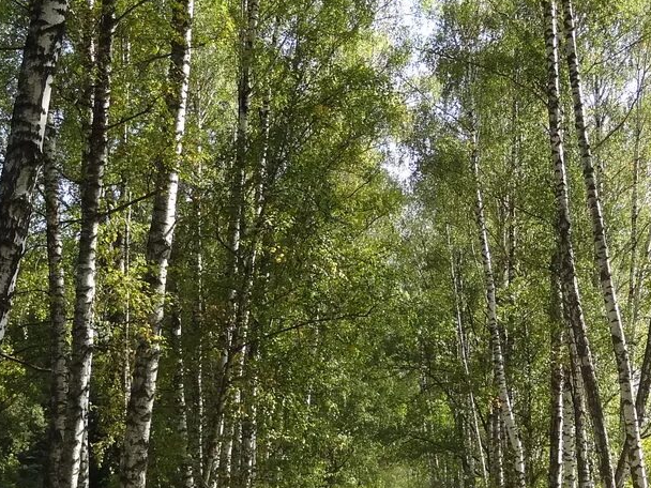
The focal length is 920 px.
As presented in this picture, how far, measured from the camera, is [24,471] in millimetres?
47305

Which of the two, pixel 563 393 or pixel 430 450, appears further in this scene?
pixel 430 450

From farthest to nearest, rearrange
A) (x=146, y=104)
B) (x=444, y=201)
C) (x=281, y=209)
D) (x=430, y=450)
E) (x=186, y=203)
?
(x=430, y=450) → (x=444, y=201) → (x=186, y=203) → (x=281, y=209) → (x=146, y=104)

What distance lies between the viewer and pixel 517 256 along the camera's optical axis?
82.5 feet

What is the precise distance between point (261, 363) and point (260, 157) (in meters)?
3.98

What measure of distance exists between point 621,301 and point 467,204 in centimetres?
518

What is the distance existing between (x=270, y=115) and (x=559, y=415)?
35.4ft

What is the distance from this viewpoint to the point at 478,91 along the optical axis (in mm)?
22341

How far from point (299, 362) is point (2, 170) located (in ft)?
38.8

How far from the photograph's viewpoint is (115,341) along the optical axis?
16692 millimetres

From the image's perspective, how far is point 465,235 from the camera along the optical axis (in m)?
31.5

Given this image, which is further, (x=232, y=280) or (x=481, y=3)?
(x=481, y=3)

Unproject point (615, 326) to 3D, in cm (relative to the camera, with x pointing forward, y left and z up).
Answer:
(1336, -431, -124)

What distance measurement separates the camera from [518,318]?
2465cm

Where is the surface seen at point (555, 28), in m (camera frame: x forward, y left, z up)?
(16.30, -4.15, 3.90)

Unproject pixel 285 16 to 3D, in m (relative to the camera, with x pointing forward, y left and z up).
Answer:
(16.90, 0.72, 4.16)

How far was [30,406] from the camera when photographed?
36396 millimetres

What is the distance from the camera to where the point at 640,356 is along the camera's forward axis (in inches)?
943

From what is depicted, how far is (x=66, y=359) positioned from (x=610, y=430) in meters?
19.7

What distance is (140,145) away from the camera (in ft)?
38.0

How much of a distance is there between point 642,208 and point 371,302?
10.5 m

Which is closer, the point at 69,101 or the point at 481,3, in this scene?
the point at 69,101

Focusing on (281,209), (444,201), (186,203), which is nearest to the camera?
(281,209)
